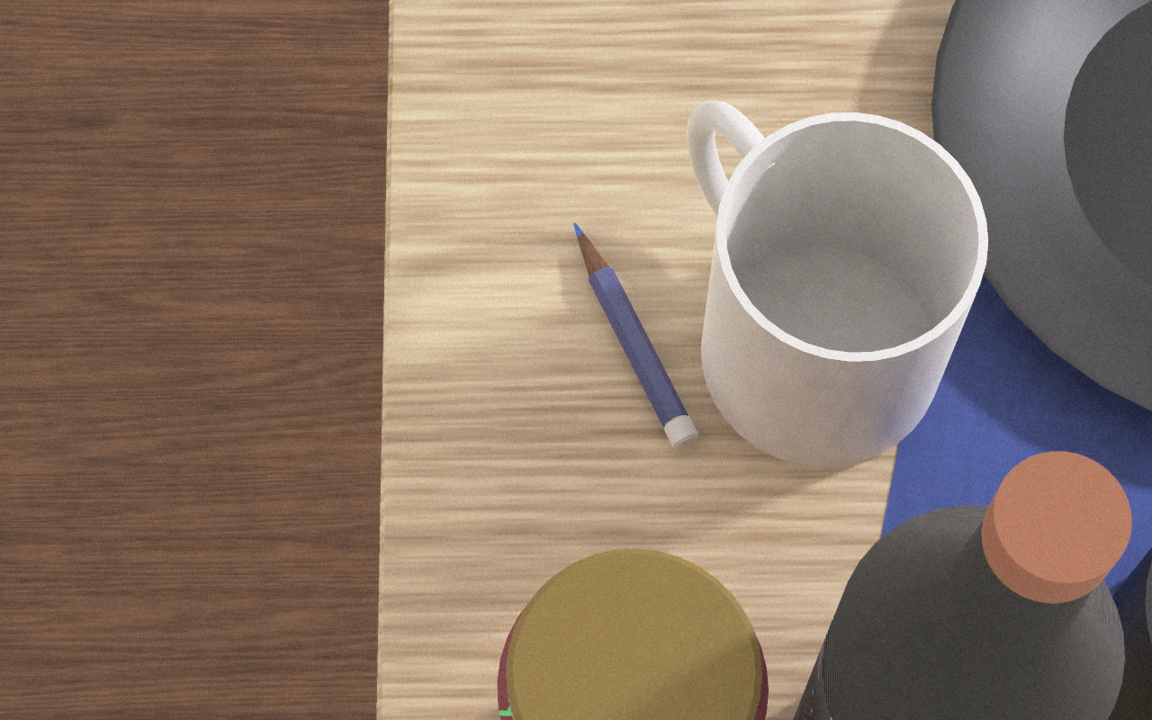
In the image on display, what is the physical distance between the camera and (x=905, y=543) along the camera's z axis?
61.5 centimetres

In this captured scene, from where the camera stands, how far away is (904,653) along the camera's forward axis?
23.39 inches

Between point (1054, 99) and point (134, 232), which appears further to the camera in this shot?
point (134, 232)

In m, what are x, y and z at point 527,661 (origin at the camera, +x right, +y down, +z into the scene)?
(-0.013, 0.084, 0.659)

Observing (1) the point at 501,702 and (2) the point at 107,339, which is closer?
(1) the point at 501,702

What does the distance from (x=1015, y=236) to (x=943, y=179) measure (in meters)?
0.089

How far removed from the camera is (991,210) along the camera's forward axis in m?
0.851

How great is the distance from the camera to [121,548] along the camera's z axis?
180.5 centimetres

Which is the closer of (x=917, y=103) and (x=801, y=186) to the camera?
(x=801, y=186)

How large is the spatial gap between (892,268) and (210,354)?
1082 mm

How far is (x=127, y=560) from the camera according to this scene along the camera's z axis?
180.1 centimetres

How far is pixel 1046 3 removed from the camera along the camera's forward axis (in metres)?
0.886

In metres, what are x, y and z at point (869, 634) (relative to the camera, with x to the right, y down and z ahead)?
(0.075, 0.070, 0.608)

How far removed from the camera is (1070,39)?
0.887 meters

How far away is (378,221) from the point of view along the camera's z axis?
1899 millimetres

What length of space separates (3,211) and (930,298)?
1.219 m

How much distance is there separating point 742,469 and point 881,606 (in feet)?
0.765
